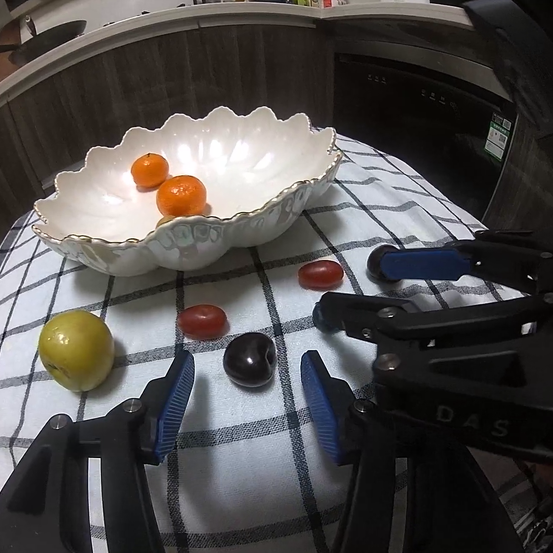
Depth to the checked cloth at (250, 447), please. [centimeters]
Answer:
Its depth is about 11.0 centimeters.
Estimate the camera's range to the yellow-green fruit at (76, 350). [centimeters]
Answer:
I'd estimate 11.1 centimeters.
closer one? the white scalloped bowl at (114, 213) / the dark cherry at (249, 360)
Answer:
The dark cherry is nearer the lens.
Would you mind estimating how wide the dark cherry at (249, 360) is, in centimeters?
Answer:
Around 2.6 centimeters across.
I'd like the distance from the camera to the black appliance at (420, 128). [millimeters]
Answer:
About 410 millimeters from the camera.
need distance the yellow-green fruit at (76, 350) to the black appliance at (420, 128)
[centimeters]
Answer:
Straight line: 69.5 centimeters.
